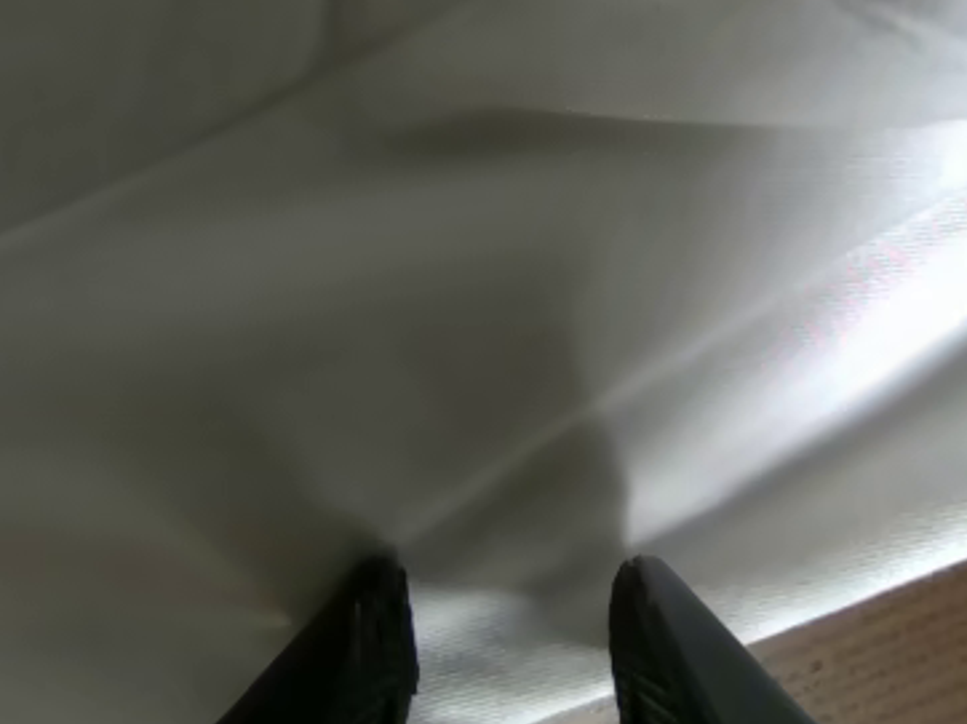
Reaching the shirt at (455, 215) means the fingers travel 0.5 cm to the left, 4.2 cm up and 0.9 cm forward.
